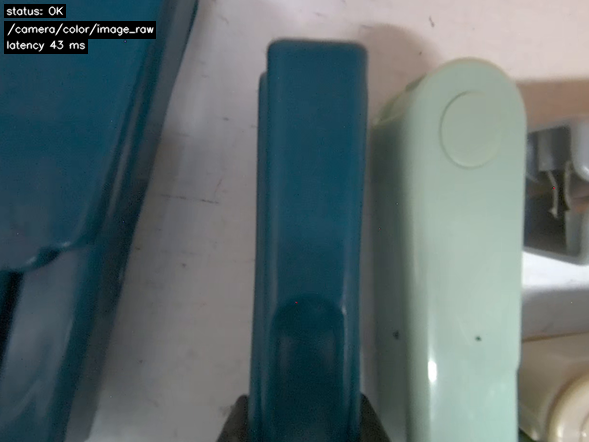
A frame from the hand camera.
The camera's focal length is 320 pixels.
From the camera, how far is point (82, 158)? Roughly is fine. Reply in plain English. The camera is 0.07 meters from point (82, 158).
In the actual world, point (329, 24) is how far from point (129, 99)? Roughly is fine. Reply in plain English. Roughly 0.06 meters in a straight line.
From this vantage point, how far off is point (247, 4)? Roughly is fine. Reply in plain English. Its depth is about 0.09 meters.
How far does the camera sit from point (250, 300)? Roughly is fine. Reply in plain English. It's 0.10 meters away.
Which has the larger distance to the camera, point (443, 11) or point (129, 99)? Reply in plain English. The farther one is point (443, 11).
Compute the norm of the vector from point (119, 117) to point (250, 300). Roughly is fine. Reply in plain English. That's roughly 0.06 meters.
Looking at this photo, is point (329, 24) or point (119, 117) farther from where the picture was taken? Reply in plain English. Probably point (329, 24).
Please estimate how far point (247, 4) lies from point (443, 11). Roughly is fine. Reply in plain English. It comes to 0.06 meters.
